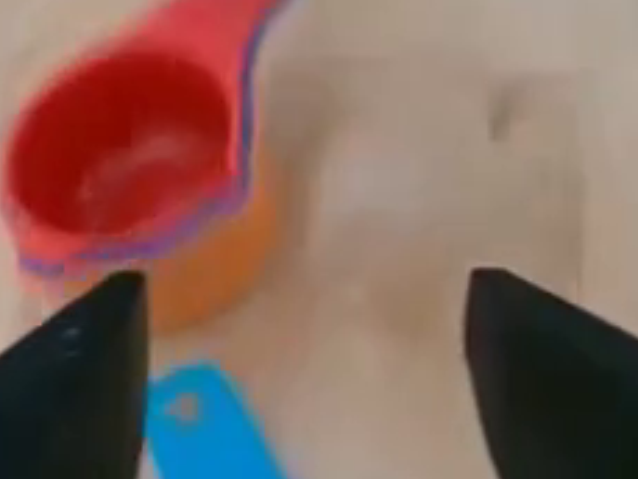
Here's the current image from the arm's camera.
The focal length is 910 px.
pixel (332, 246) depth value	299 millimeters
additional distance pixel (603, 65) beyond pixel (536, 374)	225 millimeters
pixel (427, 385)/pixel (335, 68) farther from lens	pixel (335, 68)
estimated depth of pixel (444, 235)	294 millimeters
